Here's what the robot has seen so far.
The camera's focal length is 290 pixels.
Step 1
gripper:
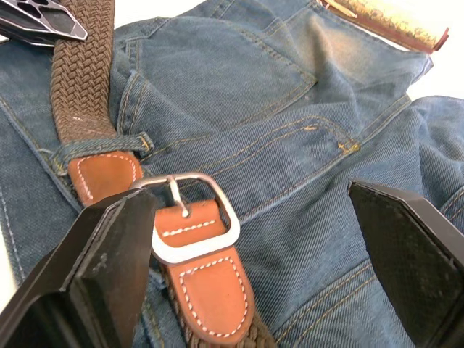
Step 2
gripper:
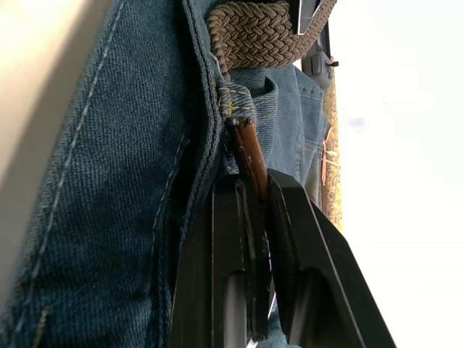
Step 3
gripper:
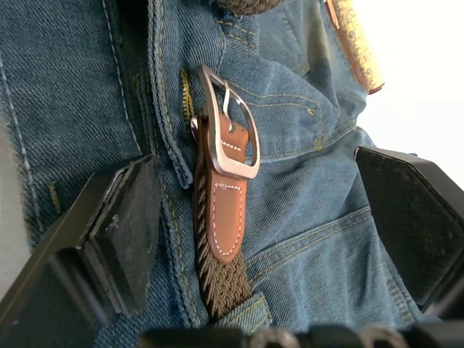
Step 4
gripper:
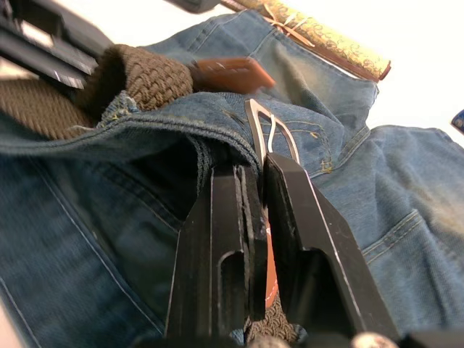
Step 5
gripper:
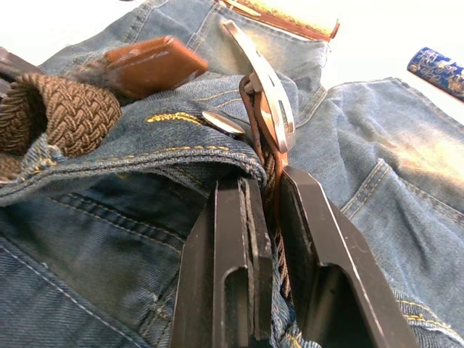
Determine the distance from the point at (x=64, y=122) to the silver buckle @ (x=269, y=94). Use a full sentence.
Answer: The distance from the point at (x=64, y=122) to the silver buckle @ (x=269, y=94) is 7.1 cm.
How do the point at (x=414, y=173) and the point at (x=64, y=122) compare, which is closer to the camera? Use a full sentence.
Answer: Of the point at (x=414, y=173) and the point at (x=64, y=122), the shallower in depth is the point at (x=64, y=122).
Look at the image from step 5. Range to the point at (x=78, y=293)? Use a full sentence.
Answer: As far as I can tell, the point at (x=78, y=293) is 12.2 cm from the camera.
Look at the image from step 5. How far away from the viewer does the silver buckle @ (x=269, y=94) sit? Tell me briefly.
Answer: The depth at the silver buckle @ (x=269, y=94) is 9.5 cm.
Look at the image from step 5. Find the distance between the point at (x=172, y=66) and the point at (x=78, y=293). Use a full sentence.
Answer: Measured in 3D, the distance from the point at (x=172, y=66) to the point at (x=78, y=293) is 10.4 cm.
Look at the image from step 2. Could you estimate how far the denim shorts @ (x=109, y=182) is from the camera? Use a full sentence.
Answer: The distance between the lens and the denim shorts @ (x=109, y=182) is 7.3 cm.
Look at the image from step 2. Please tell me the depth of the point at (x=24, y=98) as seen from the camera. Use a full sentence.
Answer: The estimated depth of the point at (x=24, y=98) from the camera is 6.3 cm.
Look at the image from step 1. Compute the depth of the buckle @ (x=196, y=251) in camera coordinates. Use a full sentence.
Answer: The range from the camera to the buckle @ (x=196, y=251) is 11.8 cm.
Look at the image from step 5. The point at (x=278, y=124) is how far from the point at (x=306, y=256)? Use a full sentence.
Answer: The 3D distance between the point at (x=306, y=256) and the point at (x=278, y=124) comes to 4.4 cm.
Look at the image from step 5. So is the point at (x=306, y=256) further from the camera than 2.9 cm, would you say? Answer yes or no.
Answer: Yes
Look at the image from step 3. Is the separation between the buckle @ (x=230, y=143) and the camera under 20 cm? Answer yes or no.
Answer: Yes
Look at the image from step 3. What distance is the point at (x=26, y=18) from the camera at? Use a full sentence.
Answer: The point at (x=26, y=18) appears at a camera distance of 8.6 cm.
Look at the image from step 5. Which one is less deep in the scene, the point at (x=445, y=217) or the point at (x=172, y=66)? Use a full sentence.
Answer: Of the point at (x=172, y=66) and the point at (x=445, y=217), the one nearer the lens is the point at (x=172, y=66).
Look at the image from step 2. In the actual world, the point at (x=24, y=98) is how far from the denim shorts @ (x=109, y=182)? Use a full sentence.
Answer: The distance separating the point at (x=24, y=98) and the denim shorts @ (x=109, y=182) is roughly 2.6 cm.
